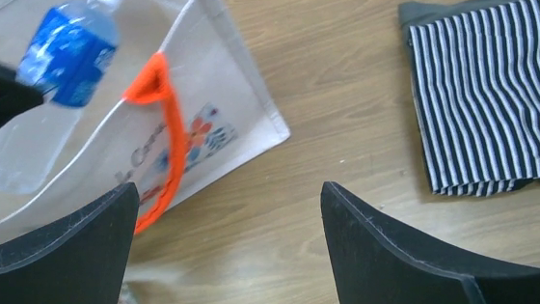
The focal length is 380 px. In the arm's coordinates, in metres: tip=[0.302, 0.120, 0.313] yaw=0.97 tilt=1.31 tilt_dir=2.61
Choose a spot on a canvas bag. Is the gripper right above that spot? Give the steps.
Canvas bag: pixel (147, 118)
Going straight down, the gripper lands at: (308, 270)
Error right in the image ~ -0.086 m
Error up in the image ~ 0.087 m
Image right, in the arm's axes = (cos(yaw), sin(yaw)) = (cos(0.97), sin(0.97)) = (0.565, 0.825)
Image up, in the arm's axes = (-sin(yaw), cos(yaw)) = (-0.825, 0.565)
Move = error right * image right + error up * image up = -0.086 * (0.565, 0.825) + 0.087 * (-0.825, 0.565) = (-0.120, -0.022) m
New position = tip + move = (0.302, 0.120) + (-0.120, -0.022) = (0.182, 0.098) m
Length of the move = sqrt((-0.120)**2 + (-0.022)**2) = 0.122 m
Lined up (within 0.02 m)? 0.122 >= 0.02, so no
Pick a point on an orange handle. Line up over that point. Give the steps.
Orange handle: pixel (150, 87)
Going straight down, the gripper lands at: (308, 270)
Error right in the image ~ -0.070 m
Error up in the image ~ 0.094 m
Image right, in the arm's axes = (cos(yaw), sin(yaw)) = (cos(0.97), sin(0.97)) = (0.565, 0.825)
Image up, in the arm's axes = (-sin(yaw), cos(yaw)) = (-0.825, 0.565)
Move = error right * image right + error up * image up = -0.070 * (0.565, 0.825) + 0.094 * (-0.825, 0.565) = (-0.117, -0.005) m
New position = tip + move = (0.302, 0.120) + (-0.117, -0.005) = (0.185, 0.115) m
Length of the move = sqrt((-0.117)**2 + (-0.005)**2) = 0.117 m
Lined up before the move (within 0.02 m)? 0.117 >= 0.02, so no
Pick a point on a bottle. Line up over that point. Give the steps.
Bottle: pixel (76, 41)
Going straight down, the gripper lands at: (308, 270)
Error right in the image ~ -0.144 m
Error up in the image ~ 0.153 m
Image right, in the arm's axes = (cos(yaw), sin(yaw)) = (cos(0.97), sin(0.97)) = (0.565, 0.825)
Image up, in the arm's axes = (-sin(yaw), cos(yaw)) = (-0.825, 0.565)
Move = error right * image right + error up * image up = -0.144 * (0.565, 0.825) + 0.153 * (-0.825, 0.565) = (-0.208, -0.032) m
New position = tip + move = (0.302, 0.120) + (-0.208, -0.032) = (0.094, 0.088) m
Length of the move = sqrt((-0.208)**2 + (-0.032)**2) = 0.210 m
Lined up before the move (within 0.02 m)? 0.210 >= 0.02, so no
